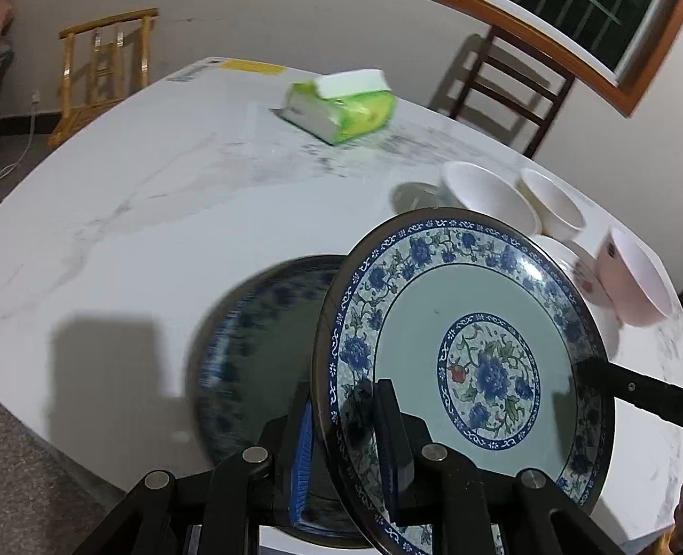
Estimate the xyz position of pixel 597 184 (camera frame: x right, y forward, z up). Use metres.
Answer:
(1.141, 1.103, 0.450)

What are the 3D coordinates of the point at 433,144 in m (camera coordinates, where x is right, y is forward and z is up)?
(0.144, 0.480, 0.214)

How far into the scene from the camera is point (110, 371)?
17.3cm

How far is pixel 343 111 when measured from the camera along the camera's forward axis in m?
0.365

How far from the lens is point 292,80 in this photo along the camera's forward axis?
0.530 m

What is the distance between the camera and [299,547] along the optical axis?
139 millimetres

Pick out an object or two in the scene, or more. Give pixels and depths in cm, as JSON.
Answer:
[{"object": "white marble tabletop", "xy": [135, 222], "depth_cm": 25.2}]

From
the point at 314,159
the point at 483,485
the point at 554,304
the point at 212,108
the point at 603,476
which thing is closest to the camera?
the point at 483,485

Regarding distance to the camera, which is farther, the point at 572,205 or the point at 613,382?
the point at 572,205

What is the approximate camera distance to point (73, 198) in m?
0.253

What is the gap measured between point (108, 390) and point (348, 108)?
15.05 inches

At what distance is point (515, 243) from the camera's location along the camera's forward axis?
18.7cm

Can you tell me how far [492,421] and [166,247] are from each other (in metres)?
0.262

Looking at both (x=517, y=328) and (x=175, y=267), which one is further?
(x=175, y=267)

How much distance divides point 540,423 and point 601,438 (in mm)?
50

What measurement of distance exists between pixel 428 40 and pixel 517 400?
3.835ft

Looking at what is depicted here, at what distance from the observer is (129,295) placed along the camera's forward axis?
21.0 centimetres

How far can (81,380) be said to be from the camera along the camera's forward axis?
16.2cm
